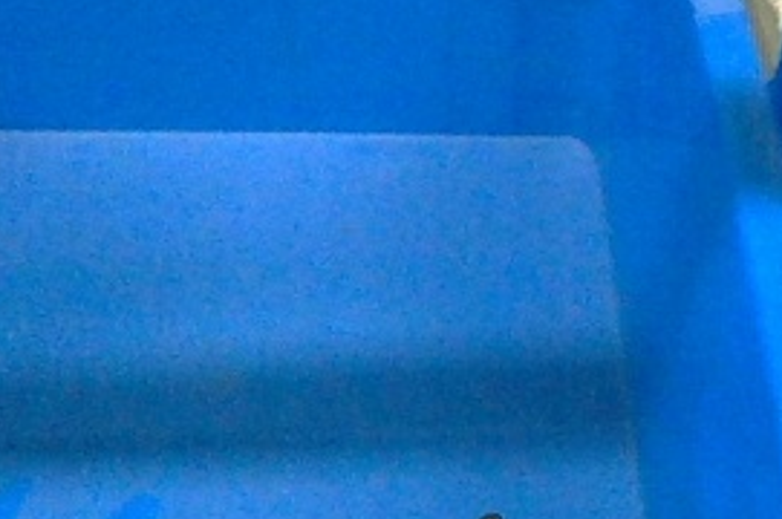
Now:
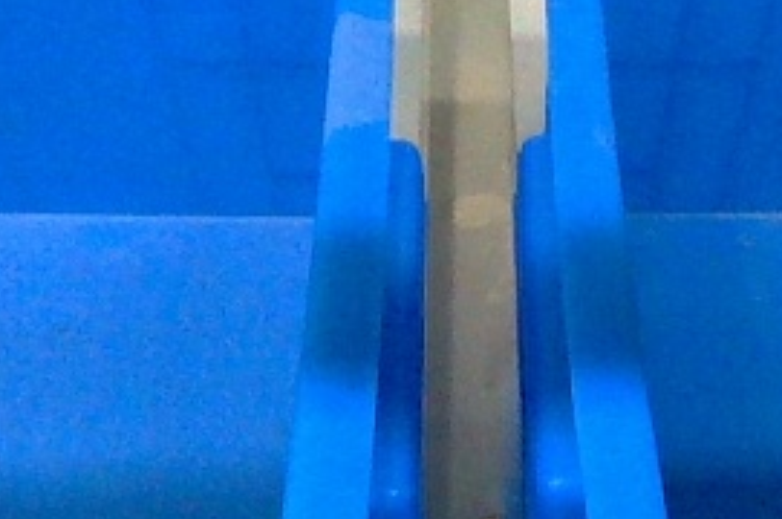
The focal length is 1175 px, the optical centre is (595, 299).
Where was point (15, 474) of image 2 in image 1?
[330, 348]
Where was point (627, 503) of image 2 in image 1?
out of view
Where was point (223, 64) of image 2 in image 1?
out of view
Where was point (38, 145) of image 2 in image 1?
[329, 66]
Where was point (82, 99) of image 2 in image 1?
[378, 23]
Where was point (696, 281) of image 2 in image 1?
out of view
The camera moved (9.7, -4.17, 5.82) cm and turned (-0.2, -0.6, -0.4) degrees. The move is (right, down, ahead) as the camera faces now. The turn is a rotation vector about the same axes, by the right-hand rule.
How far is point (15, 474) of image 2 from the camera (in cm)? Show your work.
Same point in image 1: (330, 348)
Lens distortion: small
Without the rotation = (330, 348) rotated by (0.2, 0.6, 0.4) degrees = (343, 342)
Disparity in x = 343 − 15 = 328 px
Pixels from centre = 343 − 595 = -252 px
Depth = (focal length × move right − pixels from centre × move ahead) ÷ disparity = (1175 × 9.7 − (-252) × 5.82) ÷ 328 = (11397.5 − (-1466.64)) ÷ 328 = 12864.14 ÷ 328 = 39.2 cm
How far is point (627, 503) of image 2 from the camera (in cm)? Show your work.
Same point in image 1: out of view, so can't triangulate
Depth ≈ 22.2 cm
